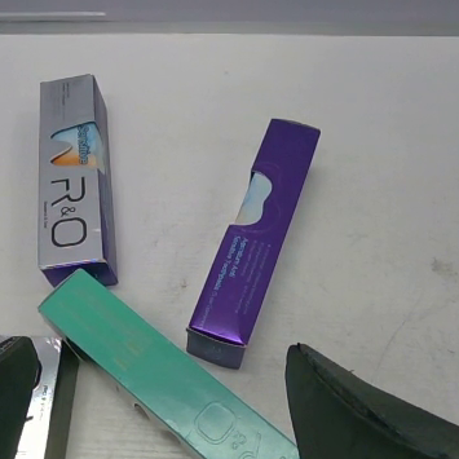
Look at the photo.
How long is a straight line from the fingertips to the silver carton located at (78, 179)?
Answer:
Distance is 26.7 cm.
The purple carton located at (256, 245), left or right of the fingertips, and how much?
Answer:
Close to 5.7 cm to the right.
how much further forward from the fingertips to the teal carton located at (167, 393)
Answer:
About 6.4 cm along the axis.
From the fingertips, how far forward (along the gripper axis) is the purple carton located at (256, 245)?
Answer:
Something like 16.2 cm.
